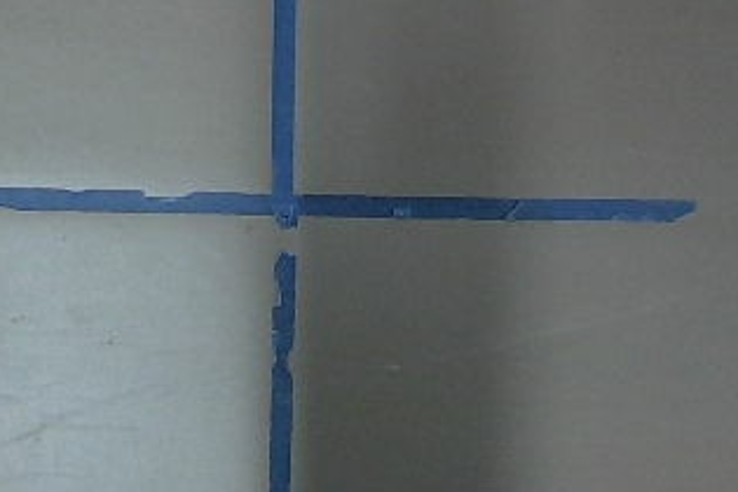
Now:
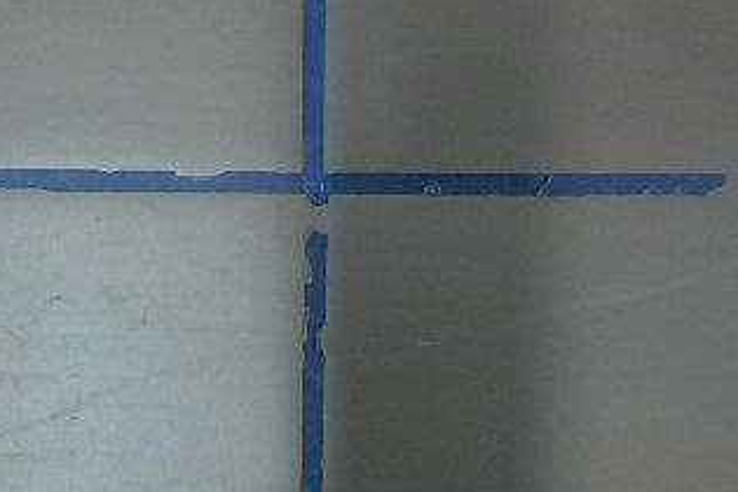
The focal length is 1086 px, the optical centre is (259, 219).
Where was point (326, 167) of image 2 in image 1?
[296, 189]
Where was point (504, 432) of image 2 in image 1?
[473, 456]
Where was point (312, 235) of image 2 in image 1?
[282, 257]
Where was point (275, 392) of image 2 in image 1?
[242, 415]
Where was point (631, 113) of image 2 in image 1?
[601, 138]
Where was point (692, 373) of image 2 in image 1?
[660, 399]
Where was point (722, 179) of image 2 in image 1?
[691, 205]
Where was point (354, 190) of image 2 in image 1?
[324, 213]
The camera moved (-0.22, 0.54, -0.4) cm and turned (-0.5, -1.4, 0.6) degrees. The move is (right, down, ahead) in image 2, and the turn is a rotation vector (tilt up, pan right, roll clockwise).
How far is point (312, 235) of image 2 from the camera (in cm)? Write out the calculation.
In image 1: (282, 257)
Lens distortion: small
With the camera's turn undone = (282, 257) rotated by (0.5, 1.4, -0.6) degrees = (309, 247)
Disparity in y = 247 − 235 = 12 px
Pixels from centre = 247 − 219 = 28 px
Depth = (focal length × move down − pixels from centre × move ahead) ÷ disparity = (1086 × 0.54 − 28 × (-0.4)) ÷ 12 = (586.44 − (-11.2)) ÷ 12 = 597.64 ÷ 12 = 49.8 cm
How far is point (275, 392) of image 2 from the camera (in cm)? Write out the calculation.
In image 1: (242, 415)
Lens distortion: small
With the camera's turn undone = (242, 415) rotated by (0.5, 1.4, -0.6) degrees = (271, 405)
Disparity in y = 405 − 392 = 13 px
Pixels from centre = 405 − 219 = 186 px
Depth = (focal length × move down − pixels from centre × move ahead) ÷ disparity = (1086 × 0.54 − 186 × (-0.4)) ÷ 13 = (586.44 − (-74.4)) ÷ 13 = 660.84 ÷ 13 = 50.8 cm
